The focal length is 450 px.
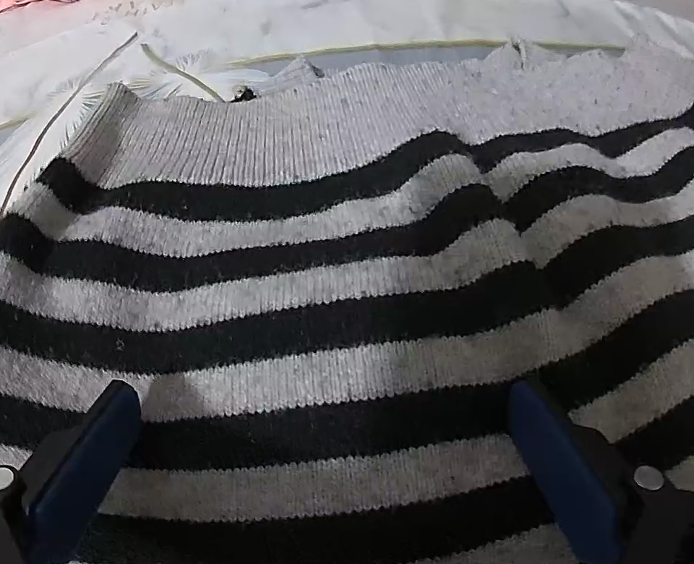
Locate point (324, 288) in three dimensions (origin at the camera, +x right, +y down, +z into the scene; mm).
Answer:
(-7, 2, 129)

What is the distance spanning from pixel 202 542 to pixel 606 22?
0.38 m

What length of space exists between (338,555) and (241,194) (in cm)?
12.0

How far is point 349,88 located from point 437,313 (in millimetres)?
111

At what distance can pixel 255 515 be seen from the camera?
0.10 m

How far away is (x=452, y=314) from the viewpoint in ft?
0.40

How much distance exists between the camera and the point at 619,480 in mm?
66

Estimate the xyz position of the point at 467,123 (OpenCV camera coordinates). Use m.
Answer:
(0.048, -0.062, 0.164)

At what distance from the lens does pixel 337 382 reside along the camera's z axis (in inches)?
4.45

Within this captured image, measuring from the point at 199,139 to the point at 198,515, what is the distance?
0.452 feet

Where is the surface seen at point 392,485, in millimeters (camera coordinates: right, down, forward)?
(11, 49, 99)

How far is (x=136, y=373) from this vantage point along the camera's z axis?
0.12 metres

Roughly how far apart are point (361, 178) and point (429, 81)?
0.215 feet

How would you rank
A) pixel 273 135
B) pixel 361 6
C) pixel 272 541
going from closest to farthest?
pixel 272 541
pixel 273 135
pixel 361 6

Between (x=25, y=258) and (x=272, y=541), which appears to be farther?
(x=25, y=258)

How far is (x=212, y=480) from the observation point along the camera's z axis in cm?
10.1

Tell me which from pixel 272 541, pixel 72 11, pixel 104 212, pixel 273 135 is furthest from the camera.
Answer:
pixel 72 11

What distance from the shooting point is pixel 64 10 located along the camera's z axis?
31.8 cm

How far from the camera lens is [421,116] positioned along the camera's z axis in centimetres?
16.7

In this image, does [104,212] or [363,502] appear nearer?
[363,502]

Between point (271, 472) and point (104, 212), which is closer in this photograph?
point (271, 472)

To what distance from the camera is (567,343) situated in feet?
0.37

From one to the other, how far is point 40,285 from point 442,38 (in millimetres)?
241
